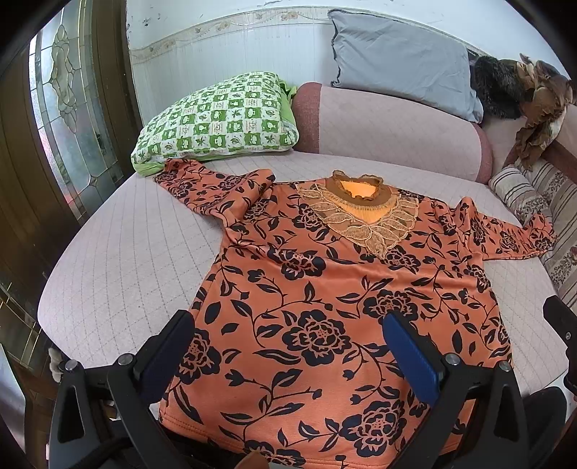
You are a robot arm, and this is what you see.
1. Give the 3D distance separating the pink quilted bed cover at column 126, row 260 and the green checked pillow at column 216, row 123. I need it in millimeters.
432
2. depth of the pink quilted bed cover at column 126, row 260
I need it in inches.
13.1
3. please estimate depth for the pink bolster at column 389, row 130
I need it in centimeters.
59.7
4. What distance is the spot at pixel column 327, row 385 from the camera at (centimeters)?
19.4
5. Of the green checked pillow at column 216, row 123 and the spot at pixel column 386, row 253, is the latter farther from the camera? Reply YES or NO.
NO.
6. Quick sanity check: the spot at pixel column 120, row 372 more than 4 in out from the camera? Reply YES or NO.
NO.
